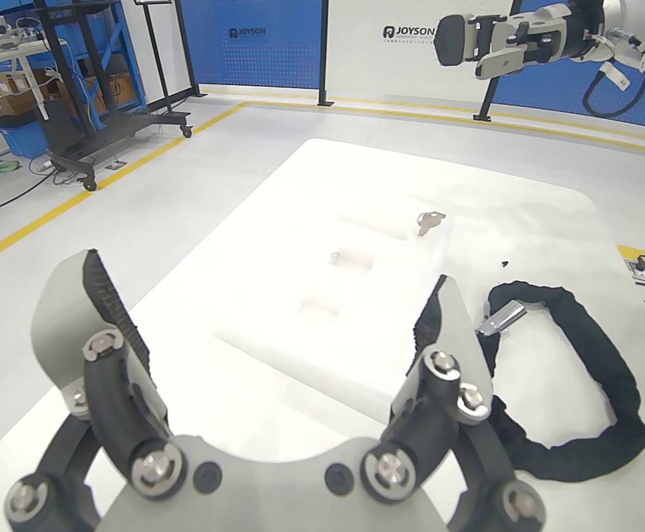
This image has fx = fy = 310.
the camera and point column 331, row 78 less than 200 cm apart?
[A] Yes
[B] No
[B] No
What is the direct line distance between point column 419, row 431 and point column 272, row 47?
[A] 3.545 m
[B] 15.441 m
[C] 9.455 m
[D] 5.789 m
[A] 3.545 m
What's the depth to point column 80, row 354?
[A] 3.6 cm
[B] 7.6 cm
[B] 7.6 cm
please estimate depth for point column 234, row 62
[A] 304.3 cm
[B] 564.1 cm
[A] 304.3 cm
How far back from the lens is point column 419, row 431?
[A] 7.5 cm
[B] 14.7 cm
[A] 7.5 cm
